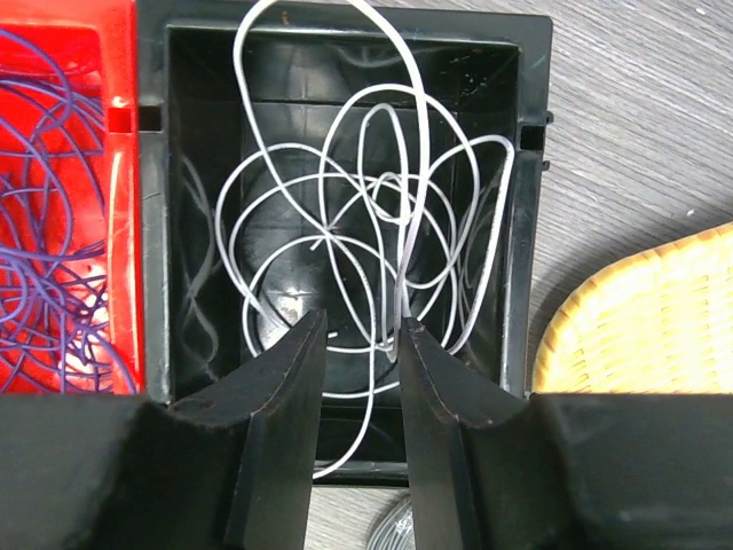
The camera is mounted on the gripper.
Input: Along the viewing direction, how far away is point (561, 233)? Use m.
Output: 0.214
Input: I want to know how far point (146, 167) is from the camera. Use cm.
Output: 13.0
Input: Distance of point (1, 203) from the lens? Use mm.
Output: 199
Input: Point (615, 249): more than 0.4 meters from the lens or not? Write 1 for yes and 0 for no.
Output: 0
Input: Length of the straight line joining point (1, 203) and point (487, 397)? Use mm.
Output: 227
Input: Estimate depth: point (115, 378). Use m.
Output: 0.139
